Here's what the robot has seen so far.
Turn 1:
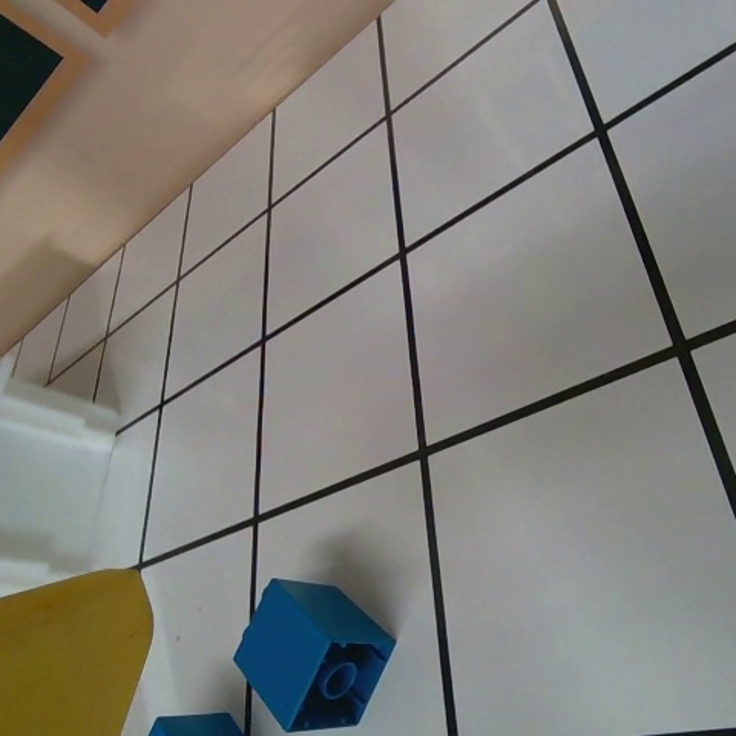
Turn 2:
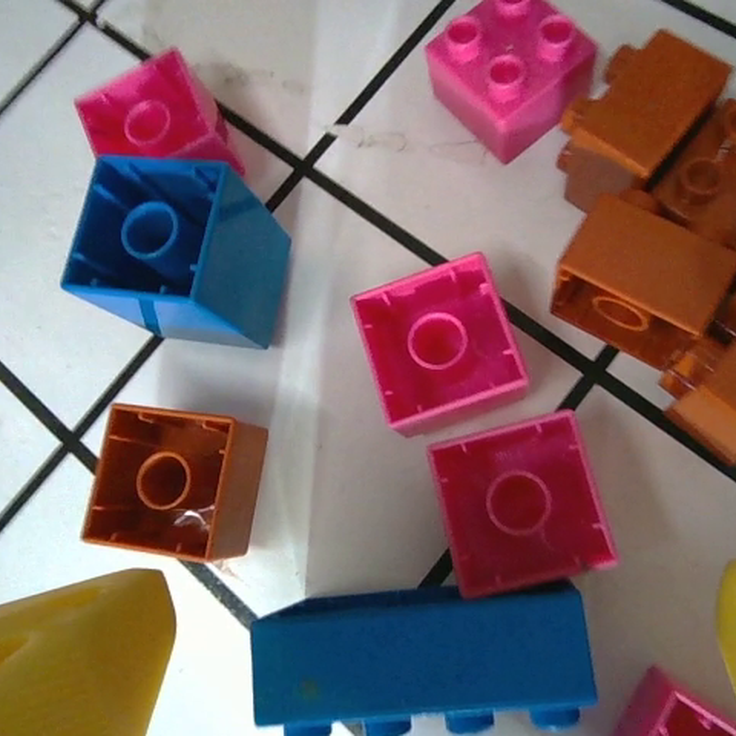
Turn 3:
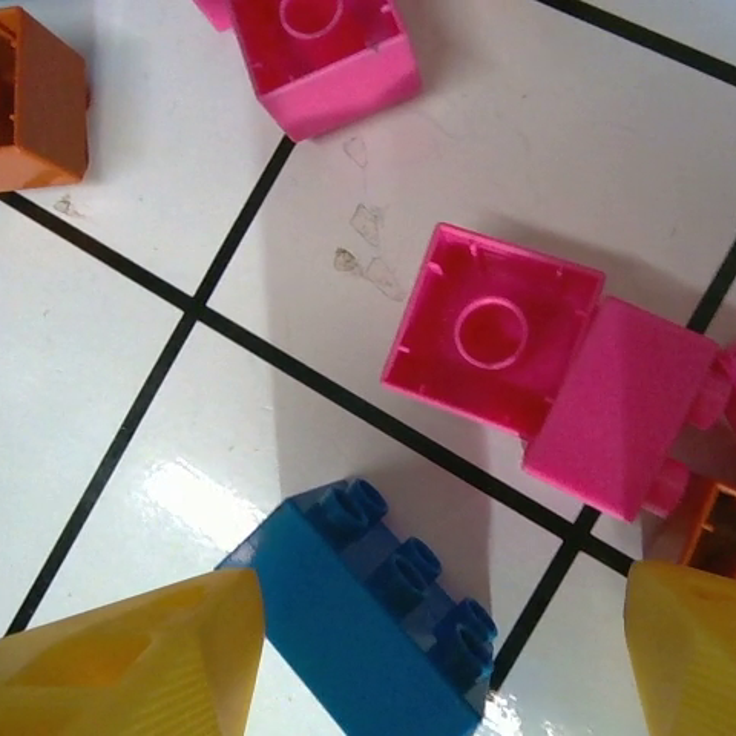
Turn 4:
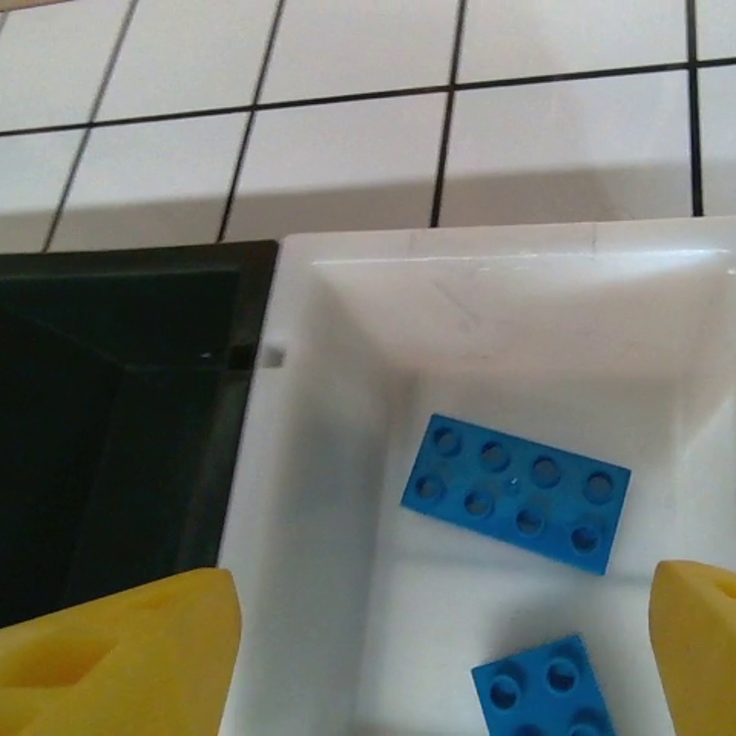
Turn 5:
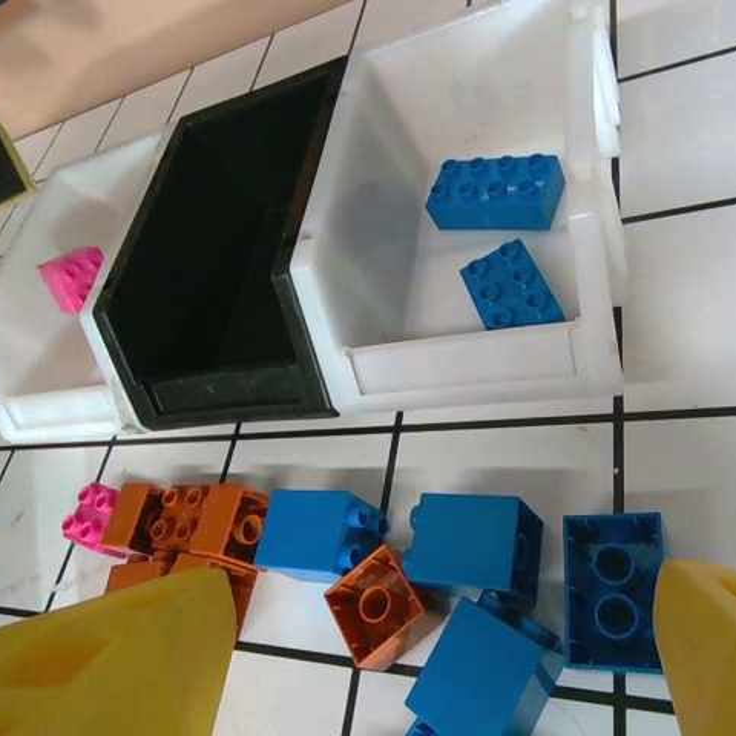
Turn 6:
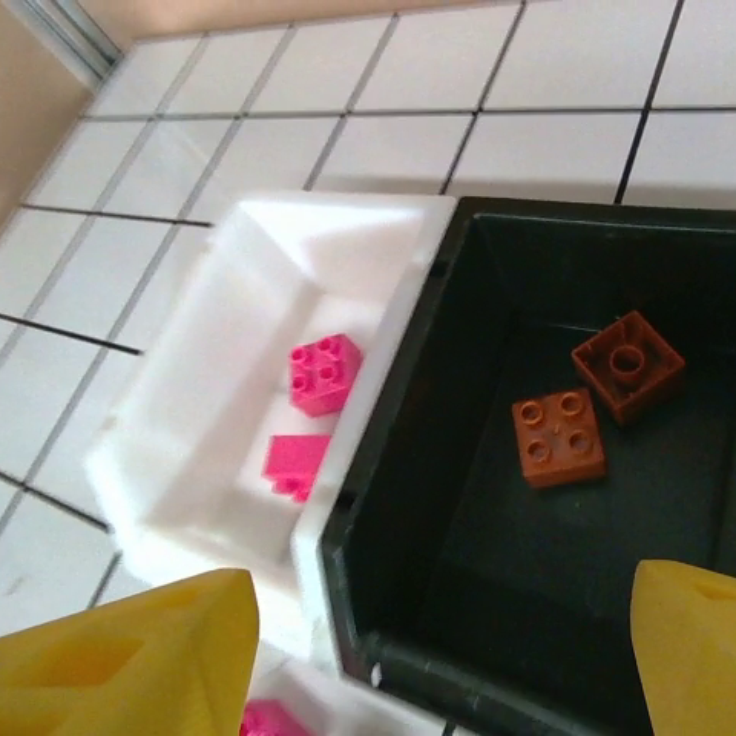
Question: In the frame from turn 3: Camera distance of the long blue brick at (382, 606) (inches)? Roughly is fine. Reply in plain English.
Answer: The camera is separated from the long blue brick at (382, 606) by 4 inches.

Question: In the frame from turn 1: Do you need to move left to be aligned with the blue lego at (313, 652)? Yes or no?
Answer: yes

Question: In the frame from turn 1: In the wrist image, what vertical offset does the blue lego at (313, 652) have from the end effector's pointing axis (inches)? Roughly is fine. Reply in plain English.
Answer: On the wrist cam picture, the blue lego at (313, 652) is away from where the fingers aim, vertically, by 4 inches down.

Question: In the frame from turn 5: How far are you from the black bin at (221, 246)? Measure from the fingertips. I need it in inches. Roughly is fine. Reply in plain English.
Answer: From the end effector fingertips to the black bin at (221, 246) it is 13 inches.

